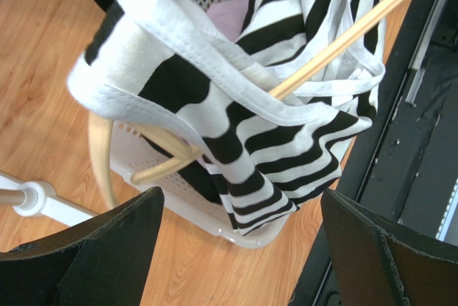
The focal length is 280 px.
To group a napkin with the white basket at (133, 156), which side of the photo, right or left, should it be placed on?
left
Is the left half of the image free of the part of the white basket at (133, 156)?
no
